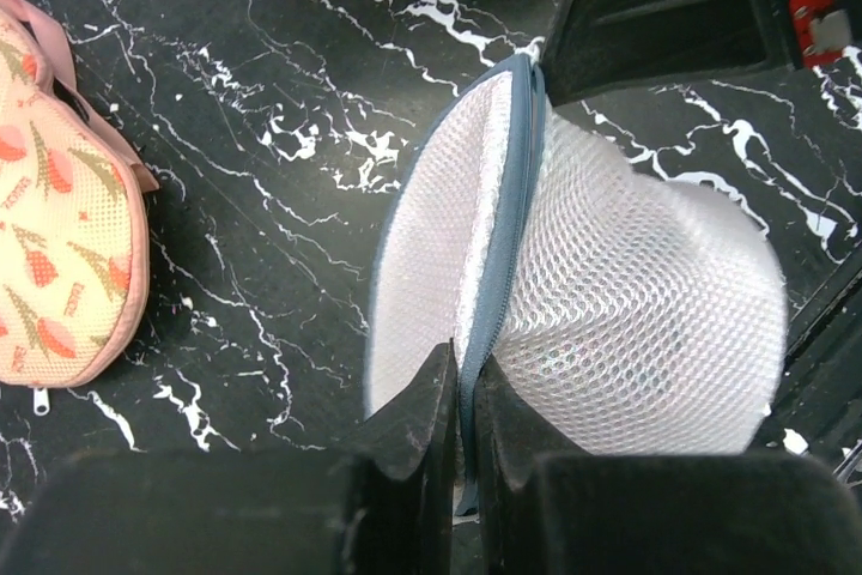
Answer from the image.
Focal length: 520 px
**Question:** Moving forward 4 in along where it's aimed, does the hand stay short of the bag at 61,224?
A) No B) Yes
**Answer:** B

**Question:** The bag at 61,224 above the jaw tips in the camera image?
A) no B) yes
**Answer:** B

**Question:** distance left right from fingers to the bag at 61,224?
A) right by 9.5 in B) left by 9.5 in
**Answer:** B

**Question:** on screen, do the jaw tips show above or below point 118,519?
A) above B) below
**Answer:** A

